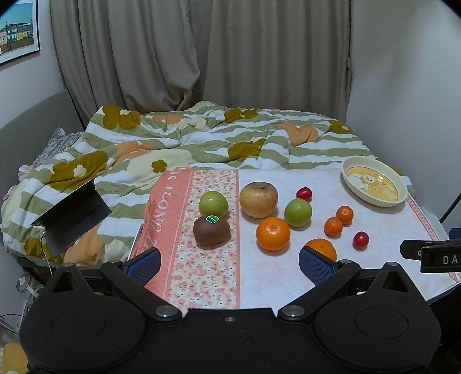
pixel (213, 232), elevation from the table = 30 mm.
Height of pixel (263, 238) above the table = 31 mm.
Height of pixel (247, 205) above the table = 38 mm.
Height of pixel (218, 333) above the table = 246 mm.
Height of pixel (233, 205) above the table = 0 mm.
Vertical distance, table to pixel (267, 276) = 0 mm.
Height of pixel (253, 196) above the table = 54 mm.
